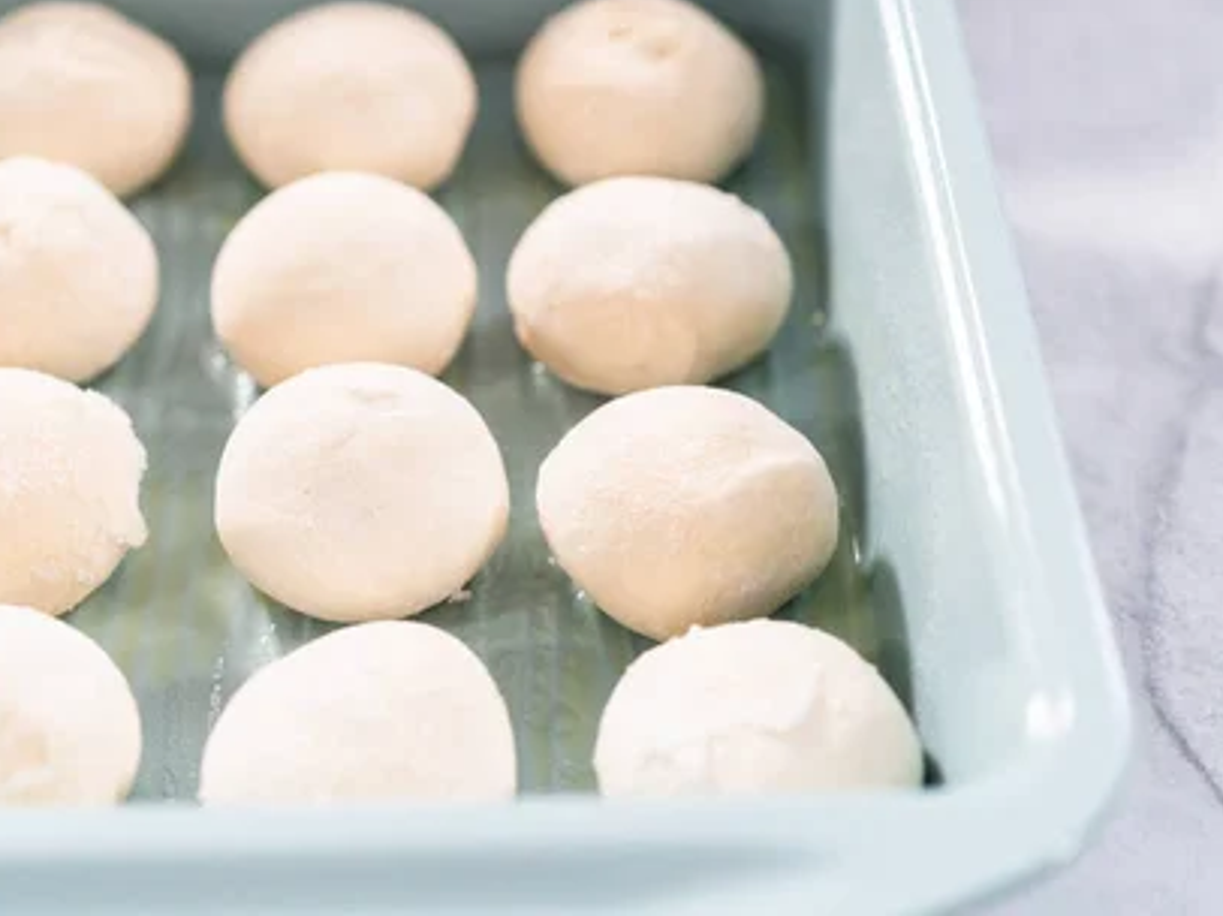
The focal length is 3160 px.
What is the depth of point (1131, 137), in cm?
59.8
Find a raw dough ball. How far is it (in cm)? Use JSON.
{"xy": [754, 718], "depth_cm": 46.3}
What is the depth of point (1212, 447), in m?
0.54
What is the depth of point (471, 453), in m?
0.52
